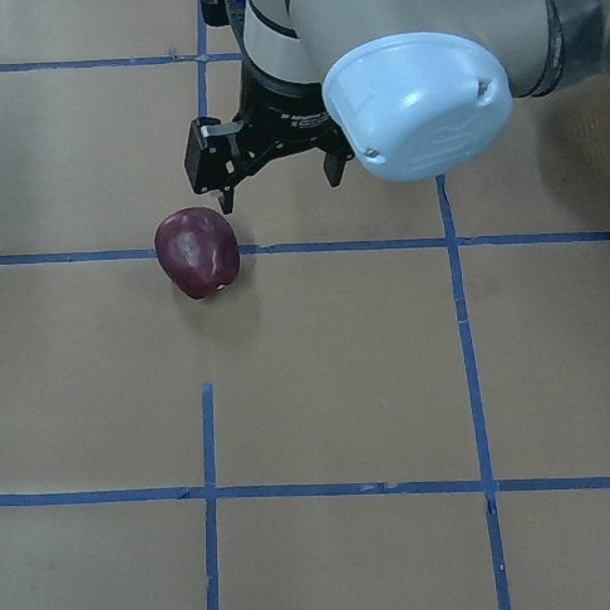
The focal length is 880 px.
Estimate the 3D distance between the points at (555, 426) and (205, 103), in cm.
47.7
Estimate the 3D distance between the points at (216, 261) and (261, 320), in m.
0.09
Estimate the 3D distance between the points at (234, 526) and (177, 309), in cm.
21.4
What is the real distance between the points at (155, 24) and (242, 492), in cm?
53.5
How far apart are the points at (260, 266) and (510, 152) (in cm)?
29.0
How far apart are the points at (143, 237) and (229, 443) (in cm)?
22.6
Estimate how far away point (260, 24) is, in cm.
52.0
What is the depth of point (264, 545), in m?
0.76
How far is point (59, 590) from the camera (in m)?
0.76
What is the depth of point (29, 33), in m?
1.01
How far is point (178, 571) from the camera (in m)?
0.76
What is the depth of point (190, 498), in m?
0.78
